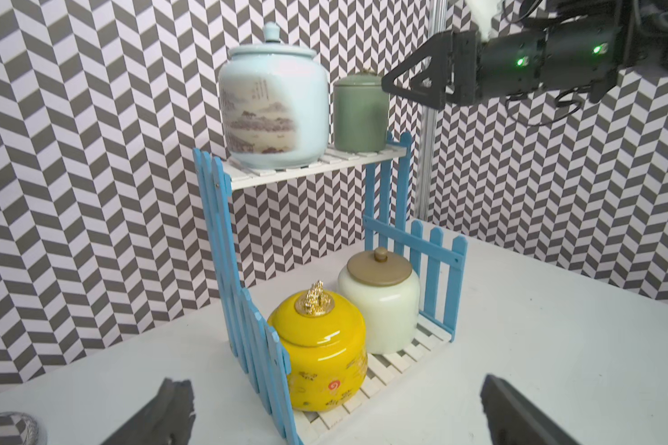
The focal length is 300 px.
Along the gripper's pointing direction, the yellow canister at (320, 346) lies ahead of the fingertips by 18.4 centimetres.
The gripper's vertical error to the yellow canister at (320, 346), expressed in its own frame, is 19.4 centimetres down.
